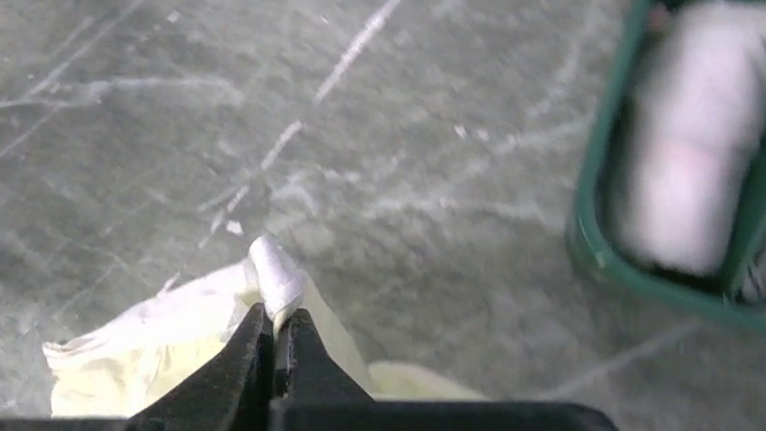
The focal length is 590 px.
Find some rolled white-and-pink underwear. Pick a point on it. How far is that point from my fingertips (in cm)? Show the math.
Where the fingertips would meet: pixel (284, 320), depth ≈ 14.9 cm
Rolled white-and-pink underwear: pixel (702, 128), depth ≈ 20.6 cm
Ahead = object depth - fingertip depth = 20.6 - 14.9 = 5.7 cm
Right of the fingertips ≈ 14.6 cm
Down from the fingertips ≈ -6.0 cm
Straight-line distance = sqrt(ahead^2 + right^2 + down^2) = sqrt(5.7^2 + 14.6^2 + (-6.0)^2) = 16.8 cm
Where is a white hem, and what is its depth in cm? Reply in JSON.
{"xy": [276, 272], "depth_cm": 16.1}
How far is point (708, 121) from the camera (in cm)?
20.6
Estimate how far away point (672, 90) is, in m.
0.21
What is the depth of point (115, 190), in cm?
32.3
